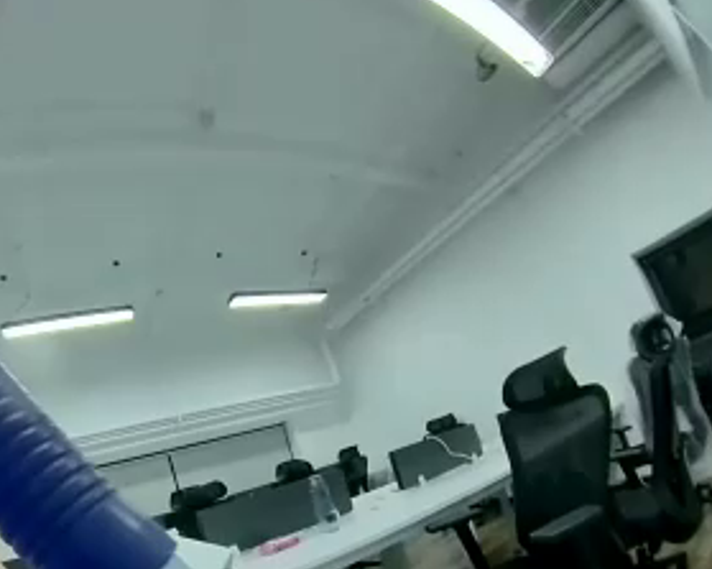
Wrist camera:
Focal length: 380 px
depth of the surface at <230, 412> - 448 cm
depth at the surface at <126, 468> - 362 cm
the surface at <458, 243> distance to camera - 454 cm
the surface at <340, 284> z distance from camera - 573 cm
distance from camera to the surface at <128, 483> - 355 cm
